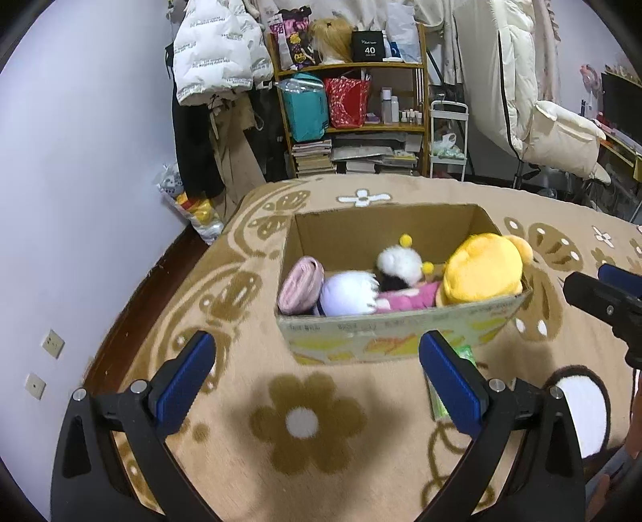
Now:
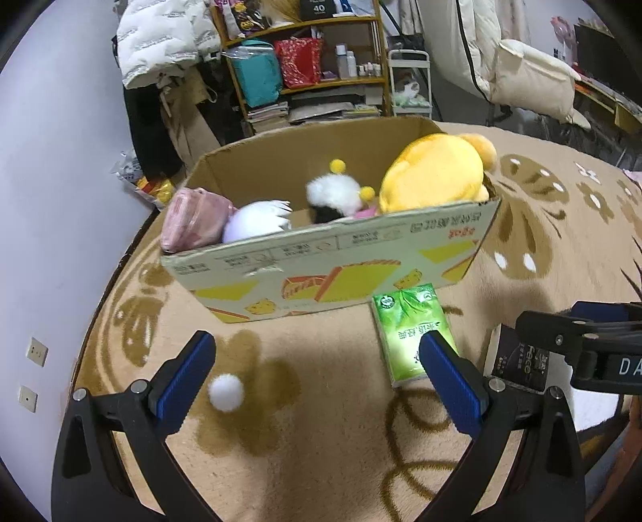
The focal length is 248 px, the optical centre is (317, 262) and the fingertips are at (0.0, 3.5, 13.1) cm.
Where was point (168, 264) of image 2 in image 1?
[285, 323]
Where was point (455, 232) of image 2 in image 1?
[495, 313]
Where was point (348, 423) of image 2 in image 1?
[399, 447]
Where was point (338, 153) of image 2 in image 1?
[406, 228]
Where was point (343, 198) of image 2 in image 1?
[410, 271]
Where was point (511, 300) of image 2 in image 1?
[525, 358]
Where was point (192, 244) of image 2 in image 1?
[303, 307]
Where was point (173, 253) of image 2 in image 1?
[291, 314]
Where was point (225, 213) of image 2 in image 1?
[324, 279]
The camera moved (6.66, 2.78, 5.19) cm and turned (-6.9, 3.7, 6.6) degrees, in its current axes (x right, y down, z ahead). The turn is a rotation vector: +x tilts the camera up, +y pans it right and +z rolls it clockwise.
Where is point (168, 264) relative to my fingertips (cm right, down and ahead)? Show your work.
Same point in image 1: (285, 323)
Lens distortion: too large to triangulate
Depth ≈ 14.7 cm
Right of the camera ≈ -10.2 cm
Down from the camera ≈ 0.1 cm
Offset = (right, down, depth) - fingertips = (-10.2, 0.1, 14.7) - (0.0, 3.5, 13.1) = (-10.2, -3.4, 1.6) cm
If I closed now, would that point be between the fingertips? no
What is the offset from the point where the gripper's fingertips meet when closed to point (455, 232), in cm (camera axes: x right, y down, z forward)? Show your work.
Same point in image 1: (495, 313)
Lens distortion: too large to triangulate
Depth ≈ 15.6 cm
Right of the camera ≈ 9.8 cm
Down from the camera ≈ -2.1 cm
Offset = (right, down, depth) - fingertips = (9.8, -2.1, 15.6) - (0.0, 3.5, 13.1) = (9.8, -5.6, 2.5) cm
If I closed now, would that point be between the fingertips? no
